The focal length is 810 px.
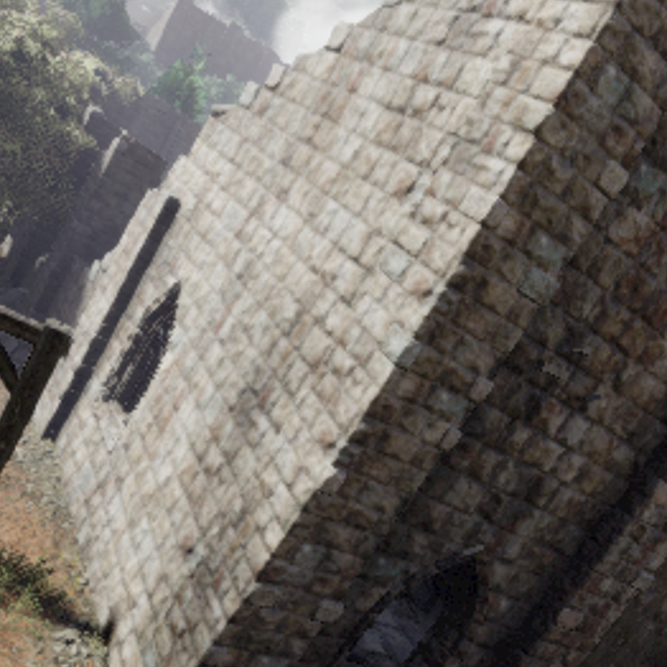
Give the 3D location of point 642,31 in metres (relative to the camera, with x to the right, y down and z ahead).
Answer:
(3.03, -2.89, 8.29)

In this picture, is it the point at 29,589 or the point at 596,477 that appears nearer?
the point at 596,477

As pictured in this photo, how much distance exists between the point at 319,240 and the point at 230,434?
304 centimetres

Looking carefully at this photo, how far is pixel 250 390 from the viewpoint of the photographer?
462 inches

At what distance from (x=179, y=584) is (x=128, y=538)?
7.53 ft

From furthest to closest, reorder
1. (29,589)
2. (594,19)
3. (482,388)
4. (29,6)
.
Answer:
(29,6), (29,589), (482,388), (594,19)

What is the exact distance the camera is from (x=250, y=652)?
31.5 feet

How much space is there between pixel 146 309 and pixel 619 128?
10.4m

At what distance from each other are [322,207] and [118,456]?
613 cm

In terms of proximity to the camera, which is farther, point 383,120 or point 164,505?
point 164,505

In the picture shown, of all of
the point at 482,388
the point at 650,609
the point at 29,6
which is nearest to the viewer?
the point at 482,388

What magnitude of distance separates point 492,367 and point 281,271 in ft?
14.2

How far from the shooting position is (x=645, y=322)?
1037 cm

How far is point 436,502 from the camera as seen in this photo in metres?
10.3

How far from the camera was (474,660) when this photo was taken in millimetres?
11902

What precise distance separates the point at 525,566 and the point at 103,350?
10.2 m

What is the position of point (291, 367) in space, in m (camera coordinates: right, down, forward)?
(-0.55, 0.52, 11.06)

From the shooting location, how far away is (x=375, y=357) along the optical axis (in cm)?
909

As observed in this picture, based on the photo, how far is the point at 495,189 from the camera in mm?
8496

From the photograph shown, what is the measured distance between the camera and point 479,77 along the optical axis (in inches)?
395

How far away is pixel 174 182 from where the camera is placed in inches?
699

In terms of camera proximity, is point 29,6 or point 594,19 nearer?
point 594,19

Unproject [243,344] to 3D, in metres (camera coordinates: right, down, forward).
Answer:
(-1.35, 0.24, 12.51)
